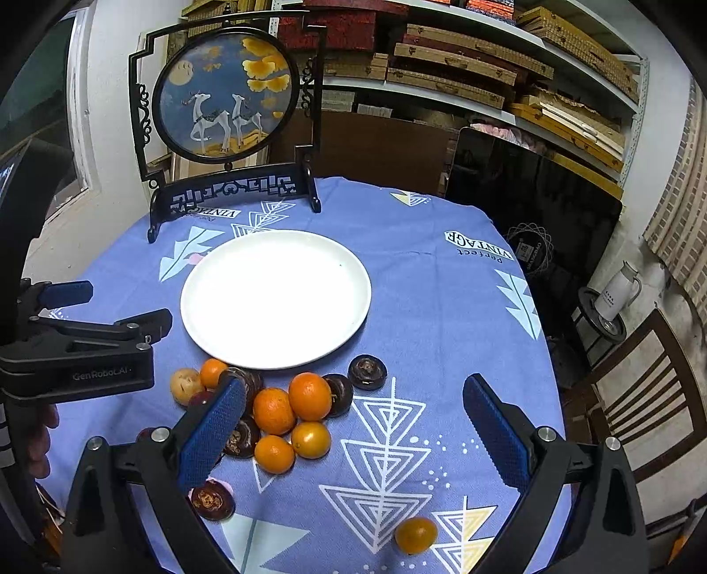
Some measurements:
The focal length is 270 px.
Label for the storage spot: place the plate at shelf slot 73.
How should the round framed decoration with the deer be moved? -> Upright, with support under its base
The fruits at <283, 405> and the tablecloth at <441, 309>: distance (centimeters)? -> approximately 26 cm
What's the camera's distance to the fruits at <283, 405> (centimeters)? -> approximately 22 cm
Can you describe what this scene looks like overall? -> A table with a patterned cloth stands in a room, holding an empty white plate, a group of small round orange and dark items, and a round framed decoration showing two pale deer. Behind it are shelves stacked with boxes, and a wooden chair is off to the right. Parts of black robotic grippers show at the edges of the view.
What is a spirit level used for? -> A spirit level is used to check whether a surface is perfectly horizontal or vertical.
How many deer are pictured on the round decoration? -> Two
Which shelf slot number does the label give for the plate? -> The label gives shelf slot 73.
